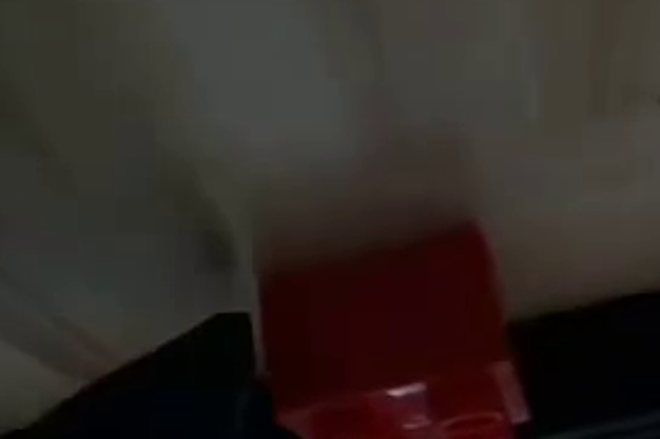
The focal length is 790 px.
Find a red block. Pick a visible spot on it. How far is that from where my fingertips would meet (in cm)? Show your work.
Where the fingertips would meet: at (471, 345), depth ≈ 10.9 cm
Red block: at (384, 326), depth ≈ 10.3 cm
Ahead = object depth − fingertip depth = 10.3 − 10.9 = -0.6 cm
Right of the fingertips ≈ -1.2 cm
Down from the fingertips ≈ -0.4 cm
Total distance = √(ahead² + right² + down²) = √((-0.6)² + (-1.2)² + (-0.4)²) = 1.4 cm
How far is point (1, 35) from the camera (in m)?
0.061
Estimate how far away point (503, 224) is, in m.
0.102
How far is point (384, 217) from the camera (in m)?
0.096
